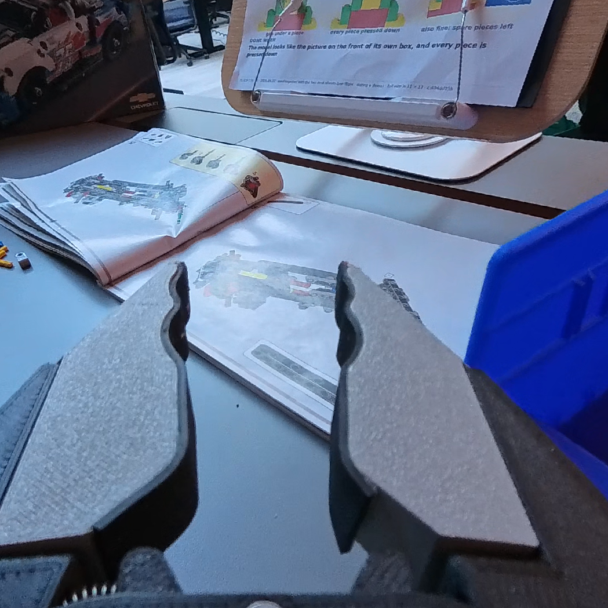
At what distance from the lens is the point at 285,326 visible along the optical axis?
0.281 meters

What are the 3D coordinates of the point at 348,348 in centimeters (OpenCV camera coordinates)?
(0.9, 1.1, 11.1)

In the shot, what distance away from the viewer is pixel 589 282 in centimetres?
17.8

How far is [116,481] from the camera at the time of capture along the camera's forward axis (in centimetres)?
6.7

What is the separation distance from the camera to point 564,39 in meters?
0.335

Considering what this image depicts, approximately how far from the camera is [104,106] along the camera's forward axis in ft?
2.479

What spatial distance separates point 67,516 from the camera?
6.1 centimetres

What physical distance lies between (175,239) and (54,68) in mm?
553

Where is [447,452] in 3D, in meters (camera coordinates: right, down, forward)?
(0.022, 0.024, 0.077)

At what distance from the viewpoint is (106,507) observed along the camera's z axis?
63 millimetres

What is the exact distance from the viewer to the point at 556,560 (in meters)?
0.063

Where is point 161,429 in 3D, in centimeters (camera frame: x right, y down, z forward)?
(-2.5, 2.1, 7.6)

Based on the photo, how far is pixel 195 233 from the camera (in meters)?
0.380
